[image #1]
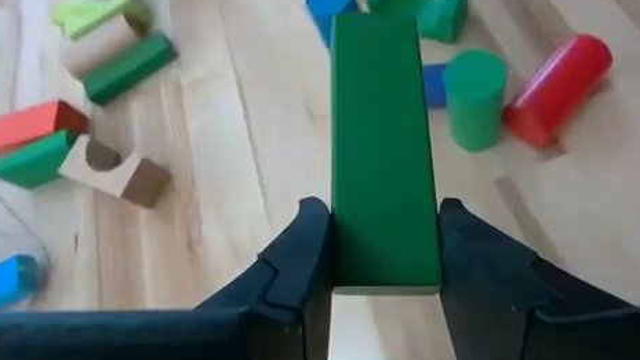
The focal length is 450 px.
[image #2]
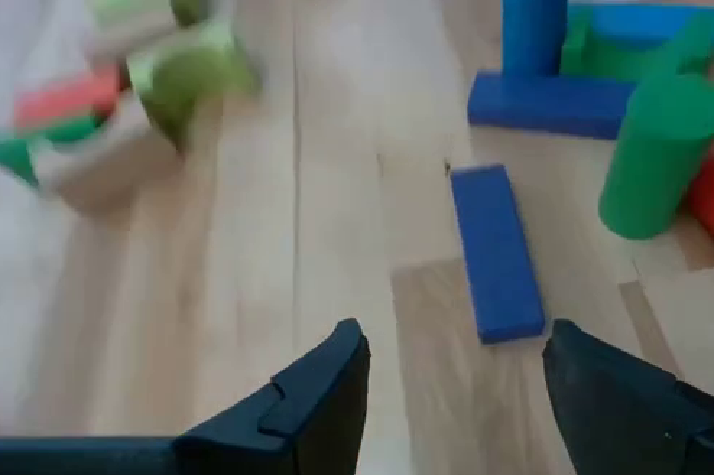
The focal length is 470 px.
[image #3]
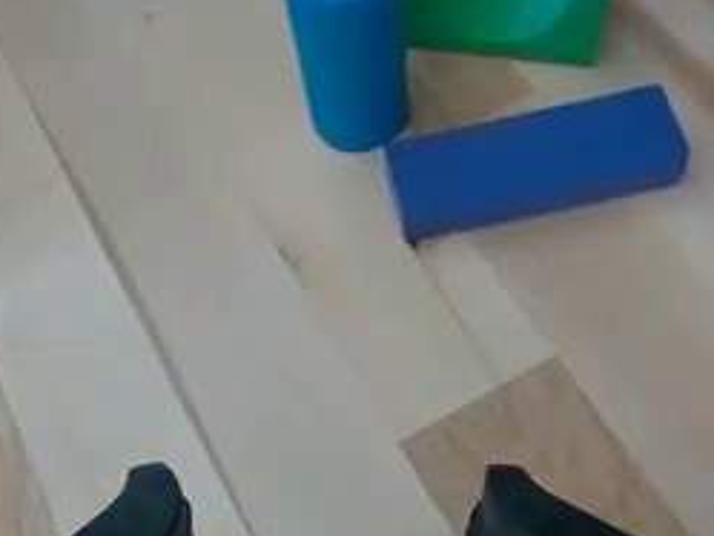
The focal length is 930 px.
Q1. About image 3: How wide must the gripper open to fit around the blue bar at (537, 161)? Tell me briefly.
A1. About 28 mm, judging by the image.

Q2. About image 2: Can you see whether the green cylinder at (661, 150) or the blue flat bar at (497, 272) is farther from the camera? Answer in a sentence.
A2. It's the blue flat bar.

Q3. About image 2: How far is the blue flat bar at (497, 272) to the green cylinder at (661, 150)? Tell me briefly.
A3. Straight line: 69 mm.

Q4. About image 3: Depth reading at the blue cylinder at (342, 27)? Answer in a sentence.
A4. That's 228 mm.

